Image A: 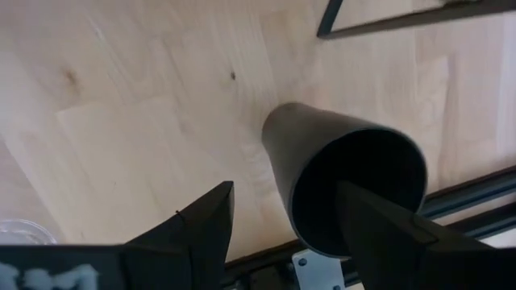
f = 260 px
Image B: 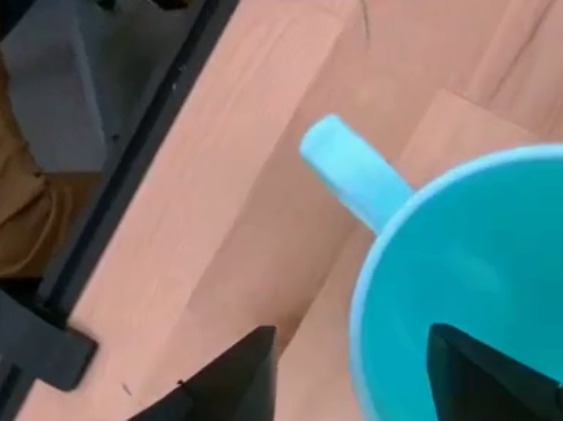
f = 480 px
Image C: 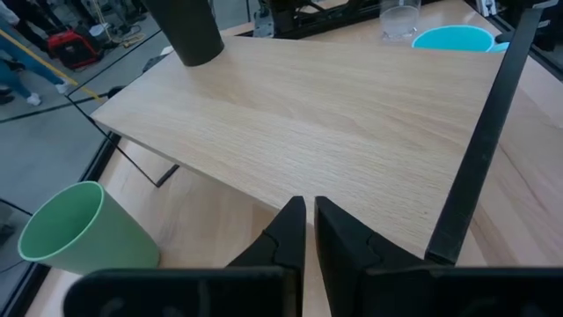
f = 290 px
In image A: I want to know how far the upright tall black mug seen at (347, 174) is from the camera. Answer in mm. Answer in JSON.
{"estimate_mm": 183}
